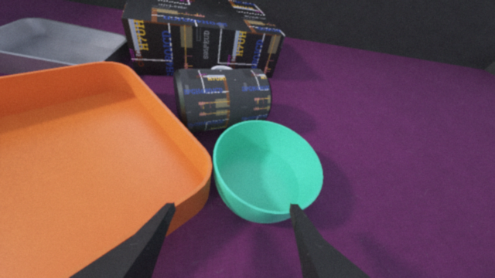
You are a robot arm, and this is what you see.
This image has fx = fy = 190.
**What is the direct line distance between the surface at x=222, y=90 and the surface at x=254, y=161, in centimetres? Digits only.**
9

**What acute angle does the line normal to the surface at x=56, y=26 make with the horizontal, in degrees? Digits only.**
1

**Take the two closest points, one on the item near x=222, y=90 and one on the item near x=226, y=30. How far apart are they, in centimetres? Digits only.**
7

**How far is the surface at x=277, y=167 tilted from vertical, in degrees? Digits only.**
90

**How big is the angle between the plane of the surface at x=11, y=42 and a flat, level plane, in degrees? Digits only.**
90

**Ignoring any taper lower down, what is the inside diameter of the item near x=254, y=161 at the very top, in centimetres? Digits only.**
10

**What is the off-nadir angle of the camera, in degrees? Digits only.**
44

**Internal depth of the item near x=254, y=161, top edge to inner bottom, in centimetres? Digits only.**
4

